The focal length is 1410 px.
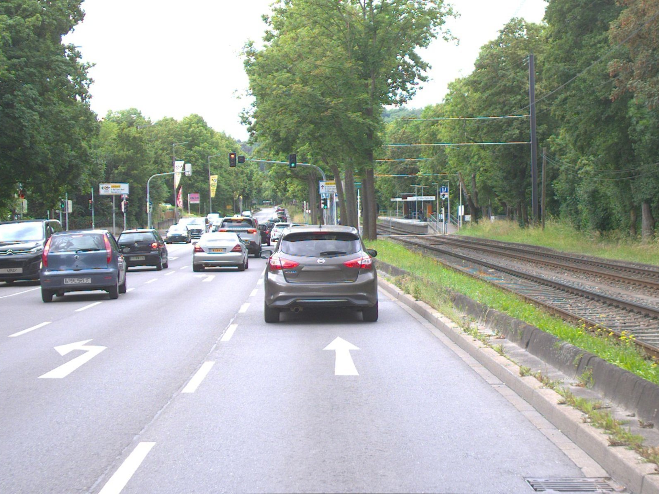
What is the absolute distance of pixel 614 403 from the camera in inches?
430

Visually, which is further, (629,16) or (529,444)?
(629,16)

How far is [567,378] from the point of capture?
12660mm

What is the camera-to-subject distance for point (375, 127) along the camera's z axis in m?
63.7

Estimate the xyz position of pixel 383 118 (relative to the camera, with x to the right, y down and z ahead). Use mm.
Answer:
(2474, -5832, 64365)

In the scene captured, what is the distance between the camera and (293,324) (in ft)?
70.1

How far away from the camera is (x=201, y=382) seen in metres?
13.7

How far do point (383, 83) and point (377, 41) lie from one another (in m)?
4.44

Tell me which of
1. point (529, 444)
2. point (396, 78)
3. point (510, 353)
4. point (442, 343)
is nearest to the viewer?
point (529, 444)

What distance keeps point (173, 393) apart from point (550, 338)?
13.2ft

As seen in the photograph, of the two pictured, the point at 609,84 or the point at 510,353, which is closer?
the point at 510,353

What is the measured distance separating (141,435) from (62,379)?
413 cm

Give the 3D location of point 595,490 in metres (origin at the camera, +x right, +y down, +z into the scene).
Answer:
(1.57, 1.43, 8.30)

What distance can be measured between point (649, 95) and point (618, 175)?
54.6 ft

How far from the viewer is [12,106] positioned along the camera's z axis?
5563 cm

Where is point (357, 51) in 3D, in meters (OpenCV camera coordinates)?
(1.25, -8.74, 63.54)

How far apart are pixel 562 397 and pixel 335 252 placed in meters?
9.79

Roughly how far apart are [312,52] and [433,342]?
50770mm

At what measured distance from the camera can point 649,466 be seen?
325 inches

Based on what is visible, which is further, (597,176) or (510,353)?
(597,176)

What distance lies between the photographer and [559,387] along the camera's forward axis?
11.9 m

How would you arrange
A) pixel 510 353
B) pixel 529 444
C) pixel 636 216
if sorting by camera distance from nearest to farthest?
pixel 529 444, pixel 510 353, pixel 636 216

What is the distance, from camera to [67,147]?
57.7 meters
